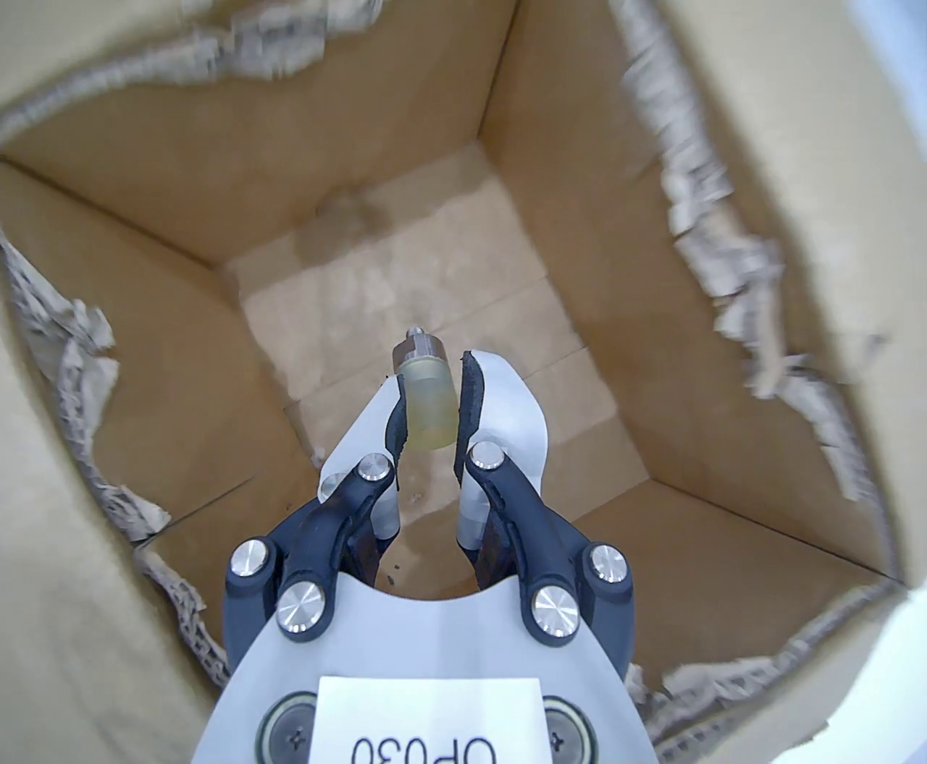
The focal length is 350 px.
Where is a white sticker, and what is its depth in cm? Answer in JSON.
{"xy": [365, 720], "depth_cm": 6.3}
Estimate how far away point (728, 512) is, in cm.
19.5
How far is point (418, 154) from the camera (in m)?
0.23
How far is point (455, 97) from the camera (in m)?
0.20
